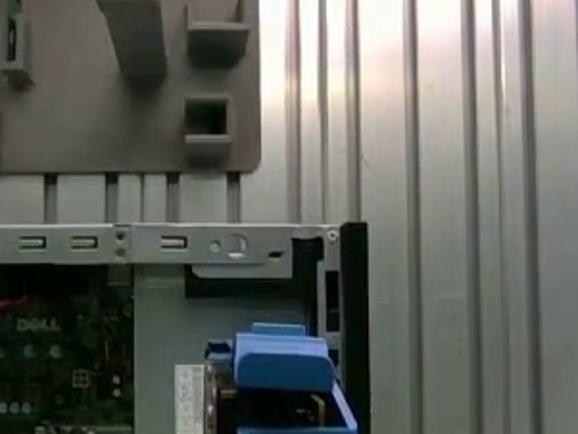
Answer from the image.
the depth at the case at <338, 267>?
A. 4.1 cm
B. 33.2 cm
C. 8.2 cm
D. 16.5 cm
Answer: B.
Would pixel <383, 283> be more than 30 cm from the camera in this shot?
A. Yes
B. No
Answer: A.
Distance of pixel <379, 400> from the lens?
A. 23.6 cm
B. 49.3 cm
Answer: B.
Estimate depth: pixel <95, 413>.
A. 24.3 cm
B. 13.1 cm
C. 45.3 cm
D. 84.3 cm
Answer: C.
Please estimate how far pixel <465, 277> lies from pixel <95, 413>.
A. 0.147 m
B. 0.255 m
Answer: B.
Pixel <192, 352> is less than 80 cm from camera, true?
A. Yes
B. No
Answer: A.
